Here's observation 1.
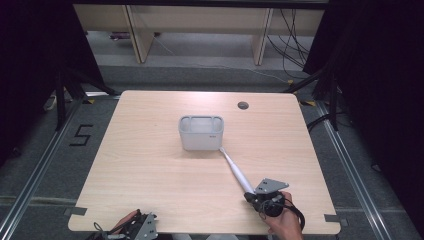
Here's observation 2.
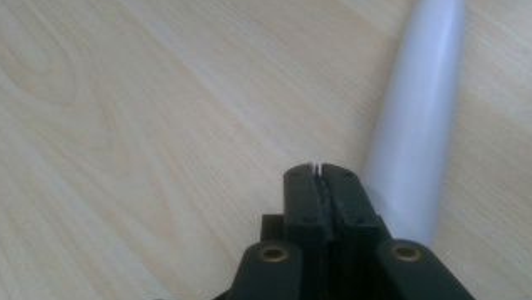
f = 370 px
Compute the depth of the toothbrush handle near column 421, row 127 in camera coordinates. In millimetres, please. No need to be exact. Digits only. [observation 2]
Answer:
132
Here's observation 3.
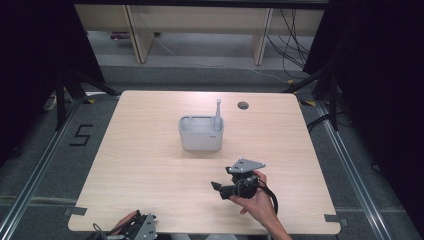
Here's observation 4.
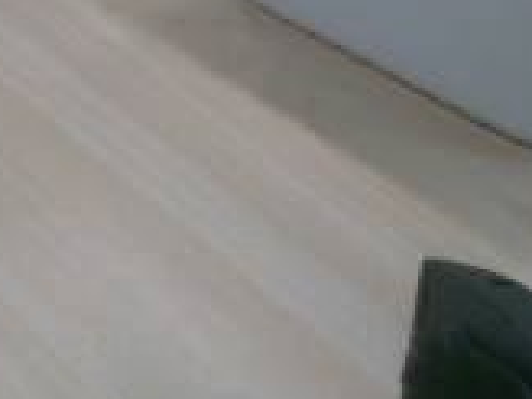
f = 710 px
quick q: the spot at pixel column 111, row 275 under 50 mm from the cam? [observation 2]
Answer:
no
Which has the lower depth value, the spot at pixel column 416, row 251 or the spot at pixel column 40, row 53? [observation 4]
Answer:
spot at pixel column 416, row 251
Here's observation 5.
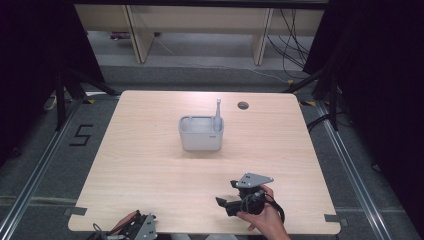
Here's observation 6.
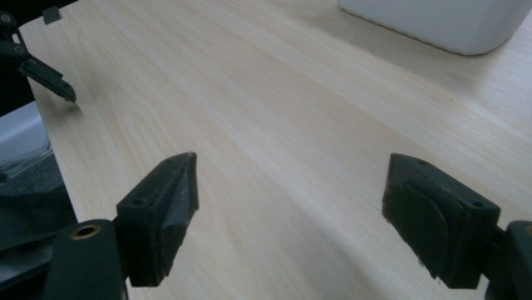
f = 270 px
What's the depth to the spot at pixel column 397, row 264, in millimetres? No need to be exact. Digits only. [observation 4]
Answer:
199
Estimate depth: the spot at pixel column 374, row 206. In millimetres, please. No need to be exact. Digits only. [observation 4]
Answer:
211
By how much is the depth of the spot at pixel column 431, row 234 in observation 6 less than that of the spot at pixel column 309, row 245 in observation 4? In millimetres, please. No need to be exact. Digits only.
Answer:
127
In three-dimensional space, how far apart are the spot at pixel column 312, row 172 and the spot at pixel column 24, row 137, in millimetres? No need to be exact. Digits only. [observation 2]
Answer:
121
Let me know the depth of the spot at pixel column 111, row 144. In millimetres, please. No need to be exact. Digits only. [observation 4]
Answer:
221
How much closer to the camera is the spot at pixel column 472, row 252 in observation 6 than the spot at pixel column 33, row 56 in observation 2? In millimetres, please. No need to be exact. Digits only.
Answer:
106
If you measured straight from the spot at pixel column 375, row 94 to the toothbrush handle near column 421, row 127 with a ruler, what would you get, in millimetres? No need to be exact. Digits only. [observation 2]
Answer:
29
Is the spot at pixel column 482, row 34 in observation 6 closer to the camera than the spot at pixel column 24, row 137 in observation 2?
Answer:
no
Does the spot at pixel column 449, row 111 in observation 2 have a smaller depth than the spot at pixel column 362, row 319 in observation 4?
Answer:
yes
